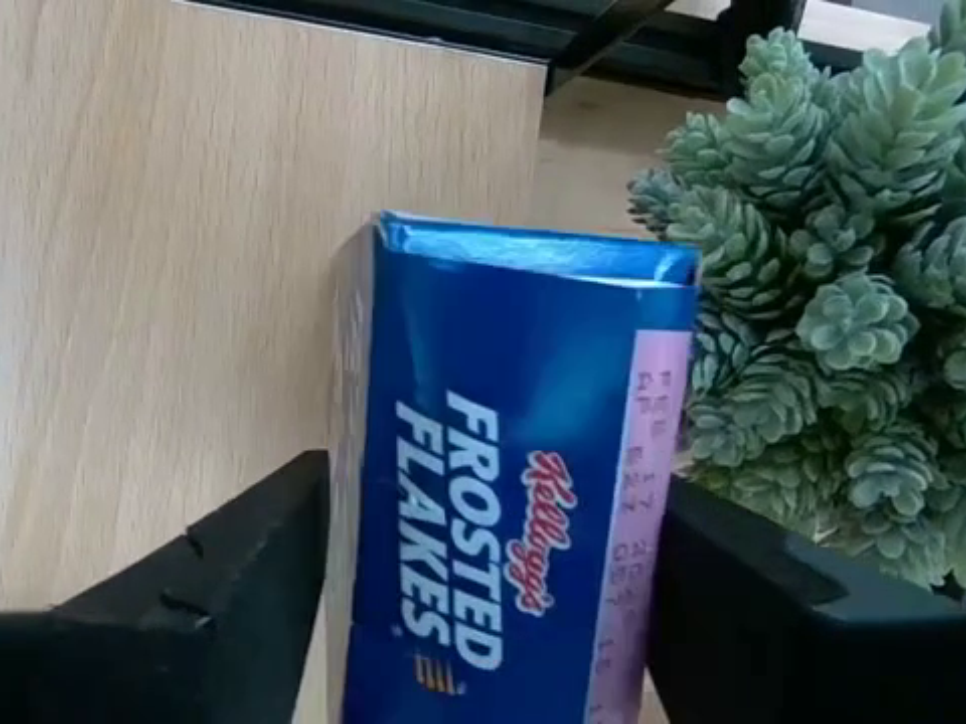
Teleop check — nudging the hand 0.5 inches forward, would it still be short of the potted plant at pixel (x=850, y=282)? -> yes
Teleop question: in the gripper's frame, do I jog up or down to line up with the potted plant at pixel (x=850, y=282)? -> up
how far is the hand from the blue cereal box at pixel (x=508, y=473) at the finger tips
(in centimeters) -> 3.9 centimeters
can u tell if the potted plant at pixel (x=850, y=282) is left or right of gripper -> right
